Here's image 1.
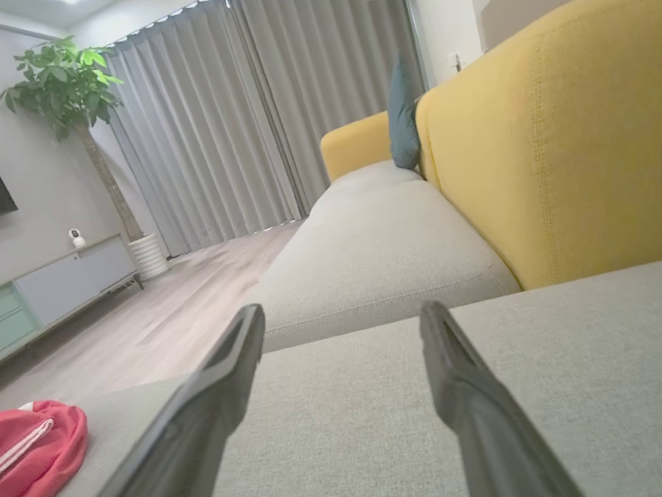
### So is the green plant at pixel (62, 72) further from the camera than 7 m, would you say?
no

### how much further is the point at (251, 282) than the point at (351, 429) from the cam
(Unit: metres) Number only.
1.99

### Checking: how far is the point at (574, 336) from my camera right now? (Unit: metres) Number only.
0.33

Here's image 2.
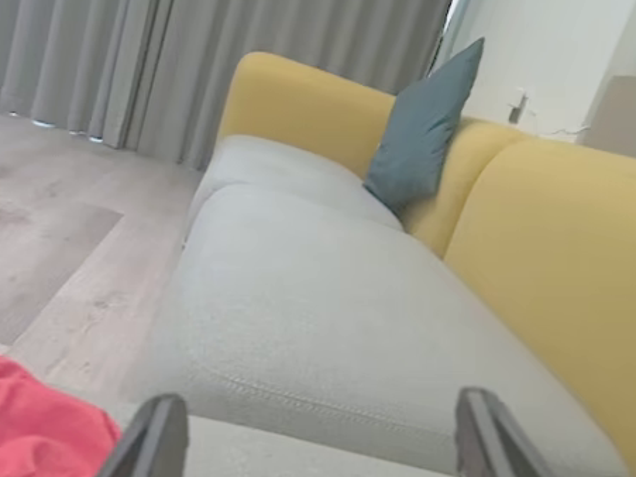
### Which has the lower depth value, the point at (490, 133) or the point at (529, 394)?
point at (529, 394)

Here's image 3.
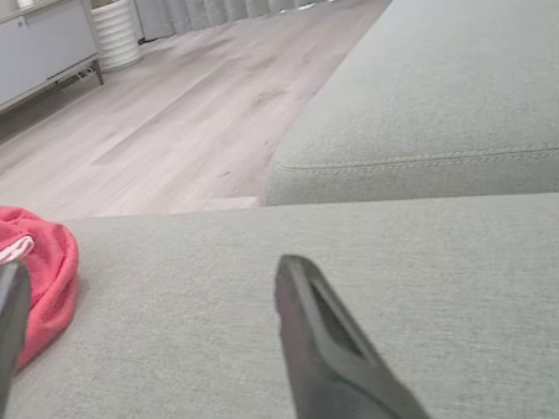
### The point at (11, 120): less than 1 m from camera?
no

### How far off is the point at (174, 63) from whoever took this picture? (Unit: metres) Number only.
3.21

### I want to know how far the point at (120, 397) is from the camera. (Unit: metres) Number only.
0.29

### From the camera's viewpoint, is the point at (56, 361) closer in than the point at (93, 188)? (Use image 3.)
yes

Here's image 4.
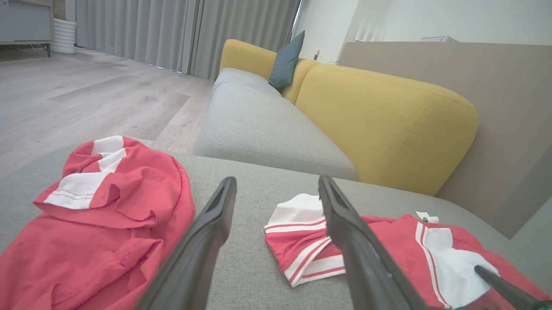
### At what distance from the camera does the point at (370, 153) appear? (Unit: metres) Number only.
0.76

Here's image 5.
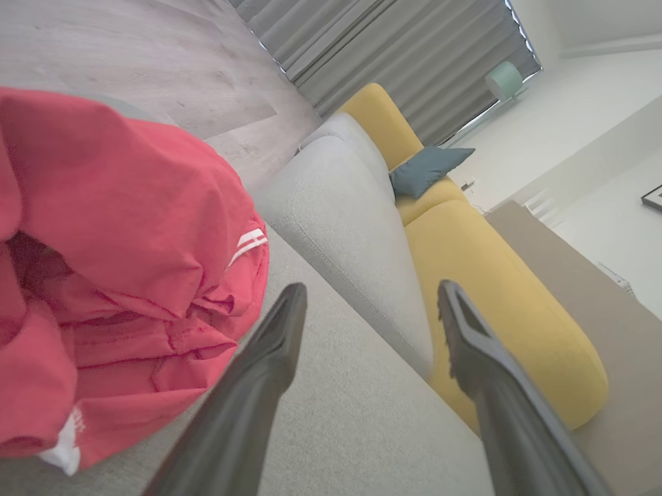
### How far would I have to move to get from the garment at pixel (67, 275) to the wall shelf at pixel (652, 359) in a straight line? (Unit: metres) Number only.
1.17

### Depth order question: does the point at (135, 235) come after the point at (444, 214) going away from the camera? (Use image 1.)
yes

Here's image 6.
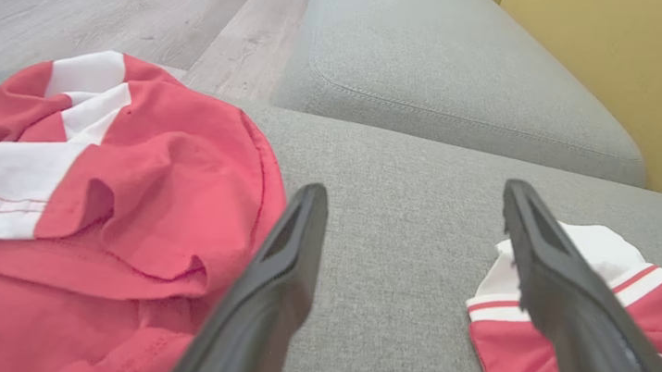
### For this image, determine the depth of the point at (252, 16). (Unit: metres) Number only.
1.67

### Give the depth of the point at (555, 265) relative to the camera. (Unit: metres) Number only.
0.07

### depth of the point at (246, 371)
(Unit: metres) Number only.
0.07

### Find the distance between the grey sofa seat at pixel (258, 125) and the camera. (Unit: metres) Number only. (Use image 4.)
0.75

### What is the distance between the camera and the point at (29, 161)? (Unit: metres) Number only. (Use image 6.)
0.21

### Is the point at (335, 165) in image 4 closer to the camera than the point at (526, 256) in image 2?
yes

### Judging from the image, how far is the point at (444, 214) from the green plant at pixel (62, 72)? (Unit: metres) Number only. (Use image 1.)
3.25

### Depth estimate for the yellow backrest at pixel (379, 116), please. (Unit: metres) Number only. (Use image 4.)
0.76

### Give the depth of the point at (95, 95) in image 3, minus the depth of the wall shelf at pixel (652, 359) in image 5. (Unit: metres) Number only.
2.17

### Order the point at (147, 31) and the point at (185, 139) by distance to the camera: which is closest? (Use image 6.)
point at (185, 139)

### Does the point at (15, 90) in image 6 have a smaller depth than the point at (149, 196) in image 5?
no

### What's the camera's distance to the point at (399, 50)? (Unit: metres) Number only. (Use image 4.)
1.15

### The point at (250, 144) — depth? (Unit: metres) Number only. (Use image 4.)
0.64

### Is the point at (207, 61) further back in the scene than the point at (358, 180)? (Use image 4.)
yes

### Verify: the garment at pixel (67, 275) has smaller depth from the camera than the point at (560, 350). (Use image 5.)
yes

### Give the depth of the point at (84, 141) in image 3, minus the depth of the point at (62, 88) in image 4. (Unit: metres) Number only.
0.80

